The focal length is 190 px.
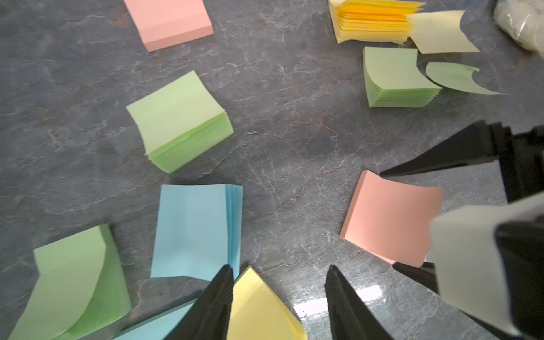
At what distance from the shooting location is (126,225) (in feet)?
0.584

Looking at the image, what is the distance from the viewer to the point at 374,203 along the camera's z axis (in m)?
0.203

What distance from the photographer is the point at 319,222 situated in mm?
206

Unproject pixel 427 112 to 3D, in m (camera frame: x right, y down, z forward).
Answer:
(0.202, -0.071, 0.254)

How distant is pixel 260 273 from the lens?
0.189m

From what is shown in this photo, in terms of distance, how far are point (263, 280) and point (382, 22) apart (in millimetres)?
327

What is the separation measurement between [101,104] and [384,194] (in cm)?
30.7

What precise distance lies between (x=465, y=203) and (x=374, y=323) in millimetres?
274

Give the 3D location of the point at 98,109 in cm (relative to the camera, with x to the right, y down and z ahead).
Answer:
(-18.1, -5.6, 19.3)

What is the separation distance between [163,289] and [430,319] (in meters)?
0.277

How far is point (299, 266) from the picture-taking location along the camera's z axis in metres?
0.195

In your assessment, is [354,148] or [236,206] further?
[354,148]

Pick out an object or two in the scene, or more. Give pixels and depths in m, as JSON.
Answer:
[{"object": "yellow page", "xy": [438, 31], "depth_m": 0.277}, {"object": "curled green page", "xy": [454, 78], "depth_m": 0.268}]

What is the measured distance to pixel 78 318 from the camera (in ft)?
0.415

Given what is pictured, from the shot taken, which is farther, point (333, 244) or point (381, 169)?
point (381, 169)

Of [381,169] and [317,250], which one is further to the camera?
[381,169]

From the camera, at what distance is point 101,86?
0.197 metres

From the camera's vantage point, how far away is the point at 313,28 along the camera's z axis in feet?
0.816
